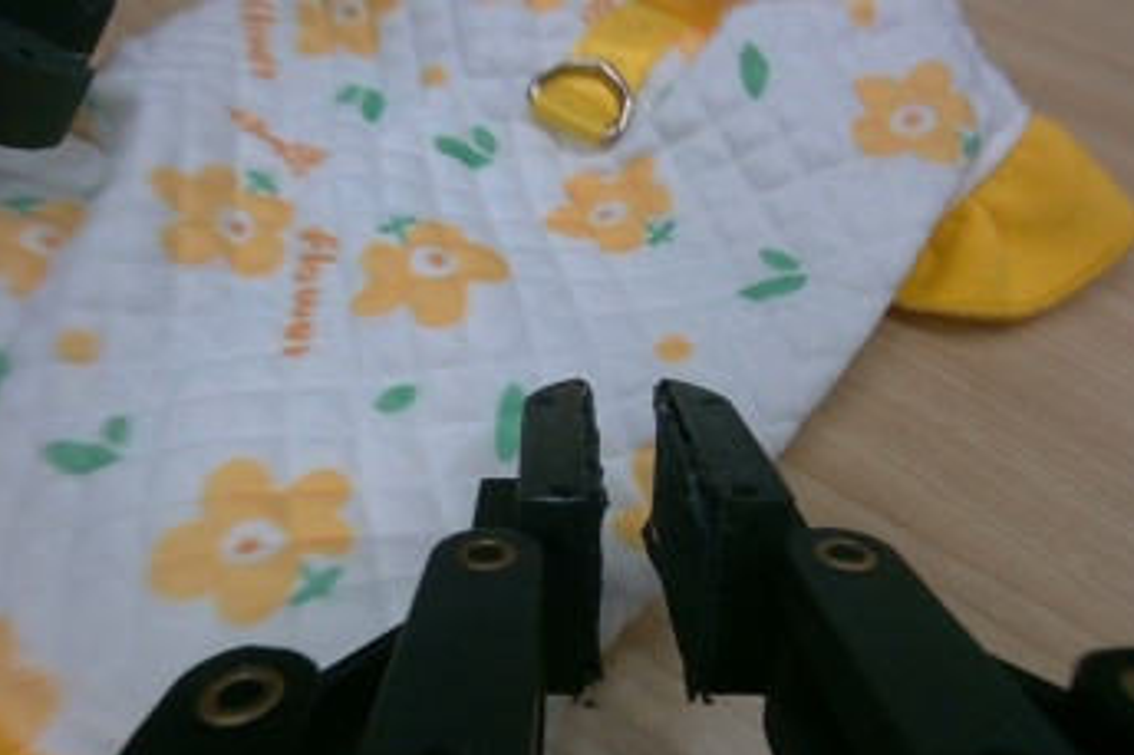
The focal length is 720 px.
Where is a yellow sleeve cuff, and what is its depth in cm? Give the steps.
Pixel: (1043, 225)
Opposite edges: (963, 201), (1069, 295)
Apparent span = sqrt((1069 - 963)^2 + (295 - 201)^2) = 142 px
True span: about 3.1 cm
Depth = focal length * true span / apparent span = 720 * 3.1 / 142 = 15.7 cm
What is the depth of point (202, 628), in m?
0.09
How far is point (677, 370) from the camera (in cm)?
11.7
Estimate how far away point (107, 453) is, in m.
0.12
